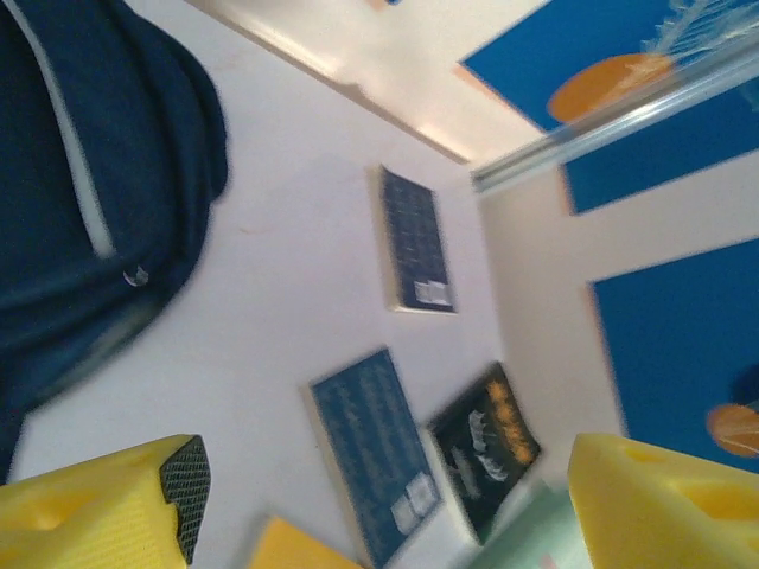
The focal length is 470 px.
| the blue book at <364, 426> sideways correction | left 1.9 cm |
| fingertip distance (the yellow book at <286, 548>) | 32.0 cm |
| distance camera to the blue book at <364, 426> | 45.5 cm |
